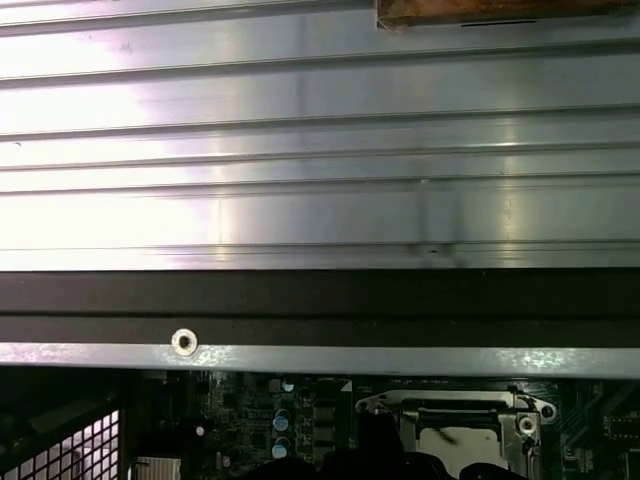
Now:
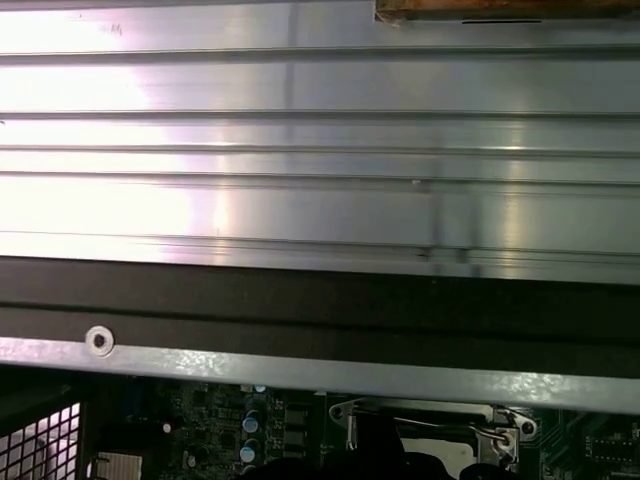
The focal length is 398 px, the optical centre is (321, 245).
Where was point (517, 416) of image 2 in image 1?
[536, 401]
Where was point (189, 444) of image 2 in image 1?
[221, 445]
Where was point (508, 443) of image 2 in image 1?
[530, 427]
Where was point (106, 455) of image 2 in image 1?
[145, 459]
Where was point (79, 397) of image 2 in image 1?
[120, 404]
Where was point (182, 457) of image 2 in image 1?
[215, 458]
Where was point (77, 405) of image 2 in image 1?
[116, 413]
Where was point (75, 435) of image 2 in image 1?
[115, 441]
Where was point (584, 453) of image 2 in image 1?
[603, 432]
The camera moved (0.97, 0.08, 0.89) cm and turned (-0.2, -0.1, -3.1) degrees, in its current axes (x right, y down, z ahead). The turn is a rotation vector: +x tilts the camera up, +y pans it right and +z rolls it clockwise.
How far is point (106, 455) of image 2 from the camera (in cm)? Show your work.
Match in image 1: (145, 459)
Lens distortion: small
Without the rotation = (145, 459) rotated by (0.2, 0.1, 3.1) degrees = (135, 447)
Parallax in x = 135 - 106 = 29 px
Pixels from centre = 135 - 321 = -186 px
Depth = (focal length * move right - pixels from centre * move ahead) / parallax = (398 * 0.97 - (-186) * 0.89) / 29 = (386.06 - (-165.54)) / 29 = 551.6 / 29 = 19.0 cm
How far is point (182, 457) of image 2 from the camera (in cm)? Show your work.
Match in image 1: (215, 458)
Lens distortion: small
Without the rotation = (215, 458) rotated by (0.2, 0.1, 3.1) degrees = (205, 450)
Parallax in x = 205 - 182 = 23 px
Pixels from centre = 205 - 321 = -116 px
Depth = (focal length * move right - pixels from centre * move ahead) / parallax = (398 * 0.97 - (-116) * 0.89) / 23 = (386.06 - (-103.24)) / 23 = 489.3 / 23 = 21.3 cm
